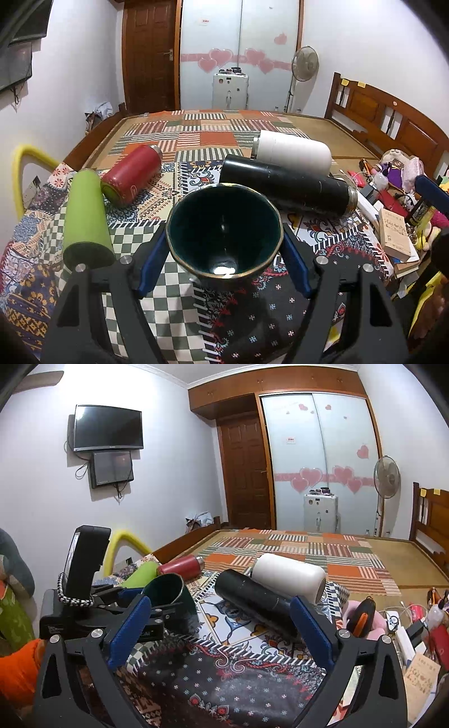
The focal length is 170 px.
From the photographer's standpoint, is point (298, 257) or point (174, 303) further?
point (174, 303)

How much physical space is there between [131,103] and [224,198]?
2.932m

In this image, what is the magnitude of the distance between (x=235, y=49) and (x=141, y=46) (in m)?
1.438

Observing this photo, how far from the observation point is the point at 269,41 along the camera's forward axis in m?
1.571

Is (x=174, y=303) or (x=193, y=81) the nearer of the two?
(x=174, y=303)

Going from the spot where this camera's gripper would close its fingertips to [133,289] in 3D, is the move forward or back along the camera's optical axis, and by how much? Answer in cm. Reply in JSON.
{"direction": "back", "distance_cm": 7.3}

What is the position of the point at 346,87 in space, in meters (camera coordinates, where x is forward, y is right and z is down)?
(1.123, 1.128, -0.859)

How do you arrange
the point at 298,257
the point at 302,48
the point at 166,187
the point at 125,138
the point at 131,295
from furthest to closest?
1. the point at 302,48
2. the point at 125,138
3. the point at 166,187
4. the point at 298,257
5. the point at 131,295

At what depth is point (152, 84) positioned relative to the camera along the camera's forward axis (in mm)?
2194

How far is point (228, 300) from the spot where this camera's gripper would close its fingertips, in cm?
8.9

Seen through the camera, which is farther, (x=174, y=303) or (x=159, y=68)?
(x=159, y=68)

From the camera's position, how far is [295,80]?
164.0 centimetres

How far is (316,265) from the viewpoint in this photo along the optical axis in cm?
6.8

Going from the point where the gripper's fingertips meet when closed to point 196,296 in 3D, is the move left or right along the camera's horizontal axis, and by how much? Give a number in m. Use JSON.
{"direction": "left", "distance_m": 0.029}

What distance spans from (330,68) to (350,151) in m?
1.068

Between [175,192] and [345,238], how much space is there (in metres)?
0.283

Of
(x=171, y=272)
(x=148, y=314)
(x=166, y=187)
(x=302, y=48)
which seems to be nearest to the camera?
(x=148, y=314)

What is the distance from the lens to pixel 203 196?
0.410 feet

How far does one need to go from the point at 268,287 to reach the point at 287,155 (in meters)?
0.191

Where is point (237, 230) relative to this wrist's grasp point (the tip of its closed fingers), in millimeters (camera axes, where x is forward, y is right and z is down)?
(9, 11, 8)

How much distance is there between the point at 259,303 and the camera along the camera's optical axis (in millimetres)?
140

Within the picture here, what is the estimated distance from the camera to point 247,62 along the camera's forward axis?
1.739 metres

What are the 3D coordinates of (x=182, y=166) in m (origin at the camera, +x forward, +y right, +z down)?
(0.336, -0.084, -0.027)

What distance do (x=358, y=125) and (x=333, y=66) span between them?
71.2 cm

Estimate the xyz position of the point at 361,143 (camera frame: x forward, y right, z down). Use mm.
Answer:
(1093, 1156, -315)

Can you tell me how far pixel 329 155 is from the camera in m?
0.251

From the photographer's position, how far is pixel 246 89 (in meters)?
1.612
